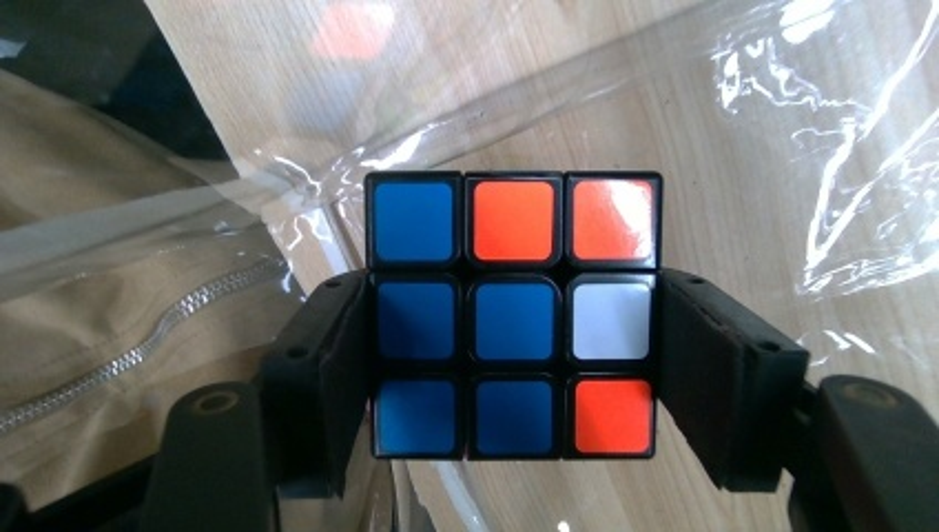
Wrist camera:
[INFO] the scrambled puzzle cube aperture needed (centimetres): 5.5
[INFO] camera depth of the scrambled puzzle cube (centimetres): 9.3
